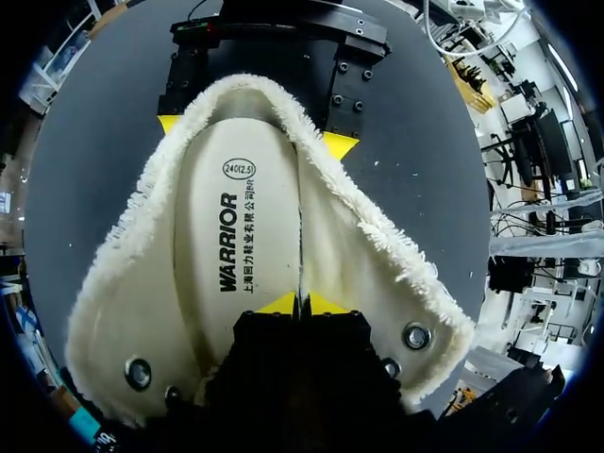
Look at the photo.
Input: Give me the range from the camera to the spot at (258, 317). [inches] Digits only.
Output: 3.0
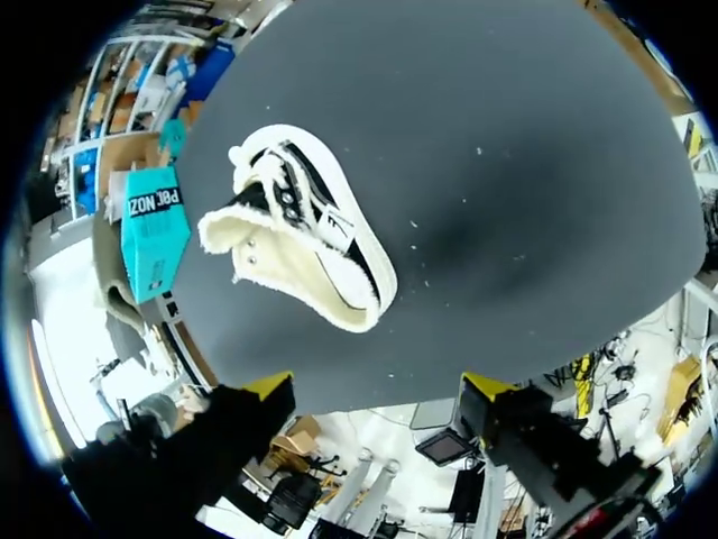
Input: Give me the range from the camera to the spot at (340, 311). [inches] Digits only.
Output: 9.5
